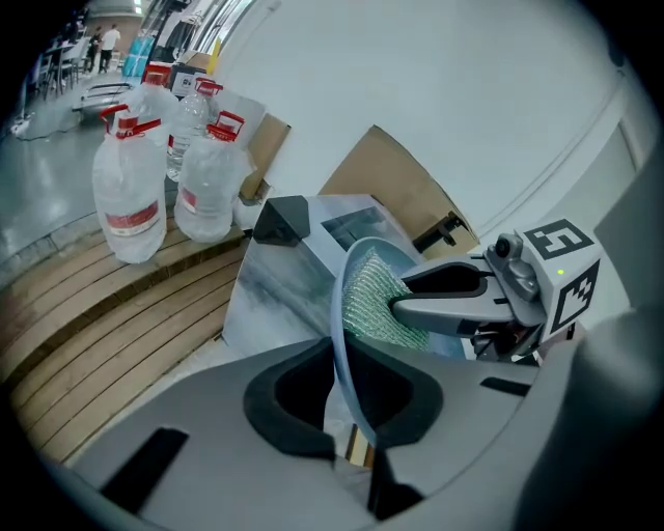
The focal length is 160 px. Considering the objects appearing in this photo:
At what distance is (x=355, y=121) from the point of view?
1.681ft

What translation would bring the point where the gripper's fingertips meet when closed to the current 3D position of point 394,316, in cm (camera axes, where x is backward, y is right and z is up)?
(-2.1, 4.7, 0.4)

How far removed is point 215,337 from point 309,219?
0.740m

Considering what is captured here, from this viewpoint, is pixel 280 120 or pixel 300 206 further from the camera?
pixel 280 120

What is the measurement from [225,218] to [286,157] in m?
0.437

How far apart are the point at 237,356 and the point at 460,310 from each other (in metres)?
0.839

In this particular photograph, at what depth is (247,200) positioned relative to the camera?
2.755 ft

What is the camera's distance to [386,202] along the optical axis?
1.860 ft

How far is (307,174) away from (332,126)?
0.252 m

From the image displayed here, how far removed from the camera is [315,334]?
0.675ft

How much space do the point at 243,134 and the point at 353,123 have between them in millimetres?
583

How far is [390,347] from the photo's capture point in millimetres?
84

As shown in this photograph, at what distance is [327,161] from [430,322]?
0.729 m

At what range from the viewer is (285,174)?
748 mm

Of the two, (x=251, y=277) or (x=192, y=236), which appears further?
(x=192, y=236)

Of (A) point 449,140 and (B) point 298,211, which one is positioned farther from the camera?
(A) point 449,140

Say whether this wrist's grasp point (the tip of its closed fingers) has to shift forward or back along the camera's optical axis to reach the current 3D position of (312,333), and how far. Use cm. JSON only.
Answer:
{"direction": "forward", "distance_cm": 9.8}

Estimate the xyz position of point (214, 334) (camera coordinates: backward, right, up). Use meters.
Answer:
(-0.557, -0.525, -0.321)

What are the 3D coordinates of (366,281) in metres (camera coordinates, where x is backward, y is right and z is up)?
(-0.128, 0.028, -0.016)

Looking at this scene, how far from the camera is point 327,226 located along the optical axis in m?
0.202

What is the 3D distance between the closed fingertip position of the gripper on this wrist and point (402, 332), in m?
0.061

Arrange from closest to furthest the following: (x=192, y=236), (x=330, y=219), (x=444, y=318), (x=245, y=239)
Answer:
(x=444, y=318)
(x=330, y=219)
(x=192, y=236)
(x=245, y=239)

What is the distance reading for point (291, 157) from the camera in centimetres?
69.6

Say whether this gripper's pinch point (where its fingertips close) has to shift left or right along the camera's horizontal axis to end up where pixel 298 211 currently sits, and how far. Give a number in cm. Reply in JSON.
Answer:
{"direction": "left", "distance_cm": 4.9}

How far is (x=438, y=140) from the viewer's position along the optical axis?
0.422m

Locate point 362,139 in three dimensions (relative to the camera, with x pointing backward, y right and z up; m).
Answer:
(-0.525, 0.116, 0.488)

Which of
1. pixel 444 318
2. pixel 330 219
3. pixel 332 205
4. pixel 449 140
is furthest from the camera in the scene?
pixel 449 140
